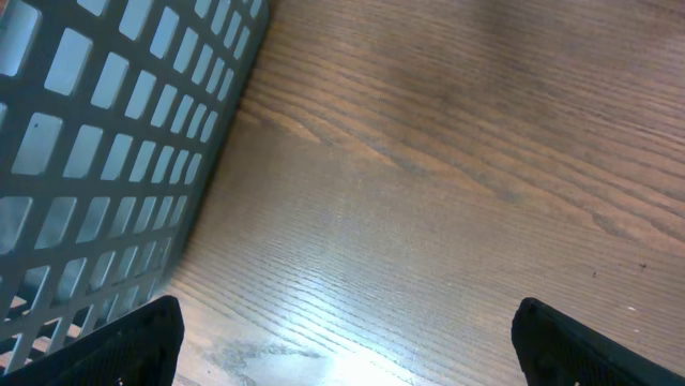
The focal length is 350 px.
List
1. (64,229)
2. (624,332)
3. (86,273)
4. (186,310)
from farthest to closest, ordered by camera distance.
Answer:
(186,310) → (624,332) → (86,273) → (64,229)

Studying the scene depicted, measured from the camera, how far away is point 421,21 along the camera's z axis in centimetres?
31.6

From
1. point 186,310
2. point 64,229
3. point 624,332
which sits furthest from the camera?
point 186,310

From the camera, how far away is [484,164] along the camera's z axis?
0.996 ft

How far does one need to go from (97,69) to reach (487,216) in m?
0.287

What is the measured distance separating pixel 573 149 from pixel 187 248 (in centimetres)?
36.2

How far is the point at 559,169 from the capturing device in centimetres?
29.5

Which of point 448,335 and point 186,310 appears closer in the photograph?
point 448,335

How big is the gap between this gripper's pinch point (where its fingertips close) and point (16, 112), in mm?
143

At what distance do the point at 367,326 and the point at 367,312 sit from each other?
0.012m

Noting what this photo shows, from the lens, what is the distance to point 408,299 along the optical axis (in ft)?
1.008

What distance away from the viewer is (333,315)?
1.035 ft

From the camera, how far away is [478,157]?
0.999ft

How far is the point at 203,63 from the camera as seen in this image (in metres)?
0.238

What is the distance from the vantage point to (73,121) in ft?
0.507

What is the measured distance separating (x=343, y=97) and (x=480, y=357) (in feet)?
0.854

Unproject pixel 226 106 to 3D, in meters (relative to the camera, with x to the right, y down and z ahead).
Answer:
(-0.104, -0.077, 0.304)

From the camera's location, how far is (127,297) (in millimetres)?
258

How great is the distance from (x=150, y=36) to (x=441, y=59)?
234mm

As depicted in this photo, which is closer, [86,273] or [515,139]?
[86,273]

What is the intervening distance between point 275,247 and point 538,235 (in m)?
0.233

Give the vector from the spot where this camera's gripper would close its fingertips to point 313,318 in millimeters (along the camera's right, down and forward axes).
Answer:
(-28, 80, 223)

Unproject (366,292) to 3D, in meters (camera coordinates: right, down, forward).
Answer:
(0.020, 0.088, 0.313)

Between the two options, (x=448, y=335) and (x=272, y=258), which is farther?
(x=272, y=258)

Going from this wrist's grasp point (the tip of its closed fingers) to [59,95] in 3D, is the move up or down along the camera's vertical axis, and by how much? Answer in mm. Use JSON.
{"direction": "up", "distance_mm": 75}

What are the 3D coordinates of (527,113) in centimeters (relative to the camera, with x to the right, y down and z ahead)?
(15.9, -7.0, 30.0)

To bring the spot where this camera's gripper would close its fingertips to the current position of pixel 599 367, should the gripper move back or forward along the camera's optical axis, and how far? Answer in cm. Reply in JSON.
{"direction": "back", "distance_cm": 3.1}
